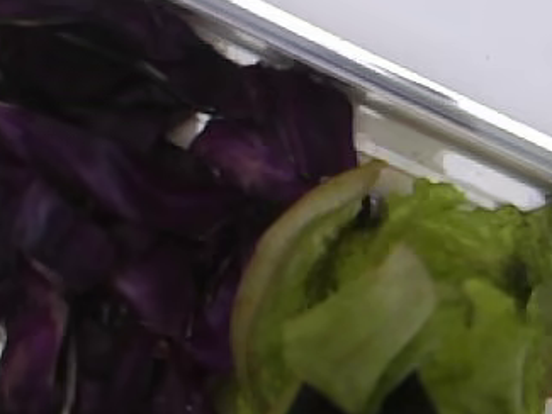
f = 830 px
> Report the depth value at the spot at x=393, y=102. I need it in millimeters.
Roughly 214 mm.
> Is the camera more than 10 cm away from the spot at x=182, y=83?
yes
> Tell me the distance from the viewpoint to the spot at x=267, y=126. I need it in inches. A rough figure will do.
Roughly 8 in.
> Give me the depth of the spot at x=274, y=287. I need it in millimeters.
I'd estimate 189 mm.
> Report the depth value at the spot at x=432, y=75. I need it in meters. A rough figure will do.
I'd say 0.21 m.
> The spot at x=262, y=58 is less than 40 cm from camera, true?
yes
